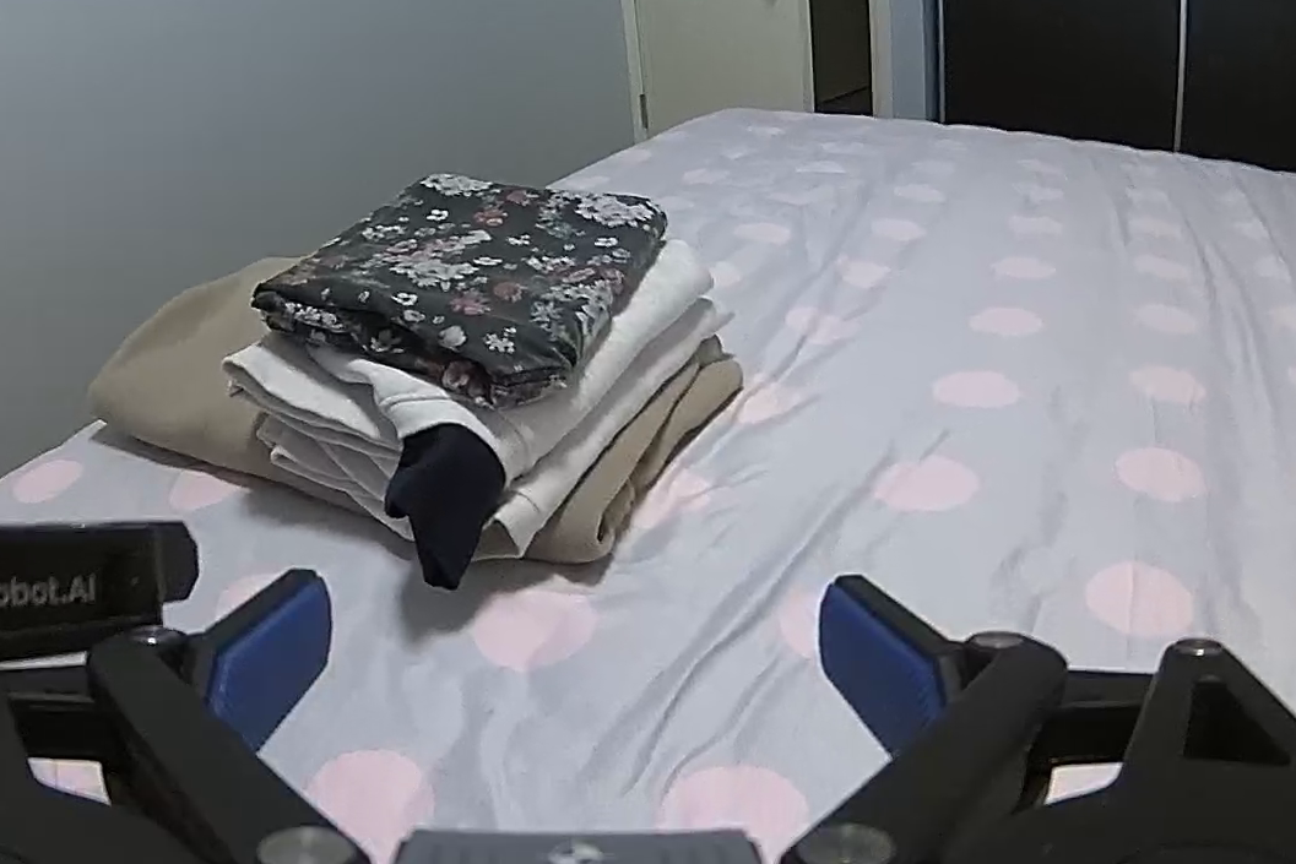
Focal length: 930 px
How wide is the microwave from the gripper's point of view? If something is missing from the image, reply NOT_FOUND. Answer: NOT_FOUND
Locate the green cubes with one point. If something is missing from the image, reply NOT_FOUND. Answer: NOT_FOUND
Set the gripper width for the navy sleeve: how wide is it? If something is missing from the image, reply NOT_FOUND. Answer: Approximately 6 centimetres.
